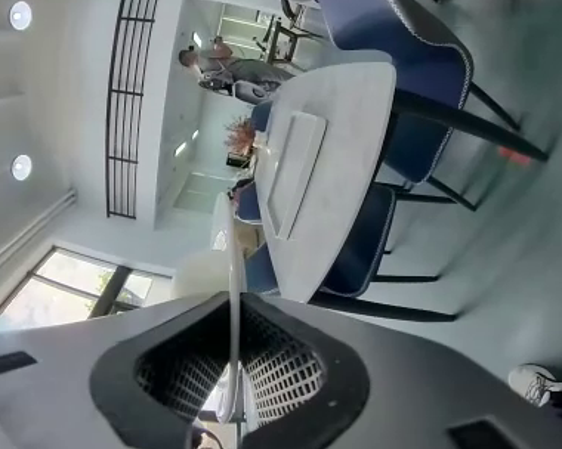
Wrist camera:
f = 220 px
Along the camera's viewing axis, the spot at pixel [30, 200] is 3.3 metres out.
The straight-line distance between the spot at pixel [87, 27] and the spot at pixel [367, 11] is 5.3 metres.
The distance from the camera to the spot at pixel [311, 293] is 0.5 metres.
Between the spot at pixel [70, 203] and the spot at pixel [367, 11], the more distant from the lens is the spot at pixel [70, 203].
